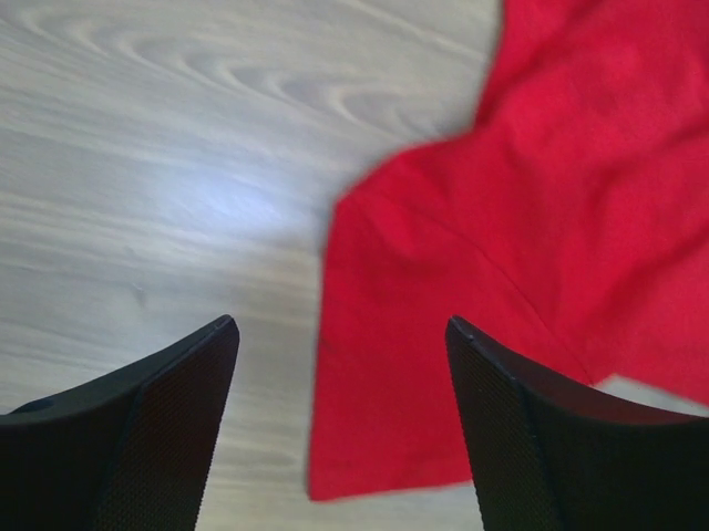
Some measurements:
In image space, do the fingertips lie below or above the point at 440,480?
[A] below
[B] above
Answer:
[B]
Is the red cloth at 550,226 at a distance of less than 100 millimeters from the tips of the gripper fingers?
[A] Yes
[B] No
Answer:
[B]
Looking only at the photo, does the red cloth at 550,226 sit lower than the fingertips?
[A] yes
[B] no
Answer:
[B]
